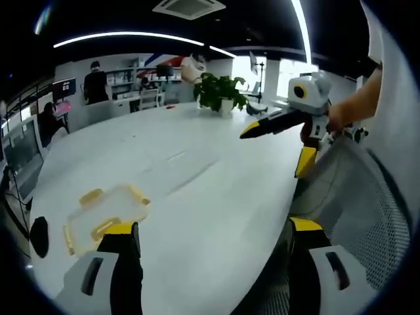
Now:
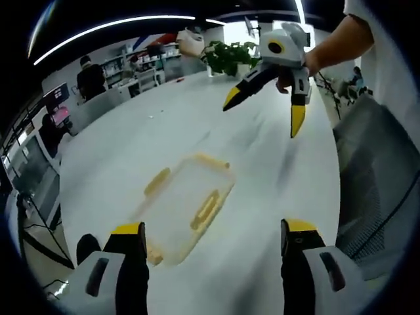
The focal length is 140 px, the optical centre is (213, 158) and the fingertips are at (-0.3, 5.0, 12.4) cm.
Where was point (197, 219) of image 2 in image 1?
[94, 232]
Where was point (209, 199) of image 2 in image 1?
[108, 223]
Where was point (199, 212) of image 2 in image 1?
[96, 228]
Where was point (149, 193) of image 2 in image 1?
[84, 203]
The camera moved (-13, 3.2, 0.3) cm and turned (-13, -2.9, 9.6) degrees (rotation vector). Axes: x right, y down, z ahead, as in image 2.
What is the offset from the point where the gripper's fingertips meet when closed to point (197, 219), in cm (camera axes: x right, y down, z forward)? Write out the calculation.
Match in image 1: (94, 232)
Lens distortion: too large to triangulate
Depth by eye ≈ 15.5 cm
Right of the camera ≈ -2.0 cm
Down from the camera ≈ 7.3 cm
From the fingertips = (right, down, depth) - fingertips = (-2.0, 7.3, 15.5) - (-0.3, 5.0, 12.4) = (-1.7, 2.3, 3.1) cm
Between the fingers? no
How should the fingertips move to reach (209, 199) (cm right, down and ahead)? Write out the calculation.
Match in image 1: (108, 223)
Lens distortion: too large to triangulate
Depth by eye ≈ 17.2 cm
Right of the camera ≈ -0.5 cm
Down from the camera ≈ 5.3 cm
From the fingertips = (right, down, depth) - fingertips = (-0.5, 5.3, 17.2) - (-0.3, 5.0, 12.4) = (-0.2, 0.3, 4.8) cm
Between the fingers? no
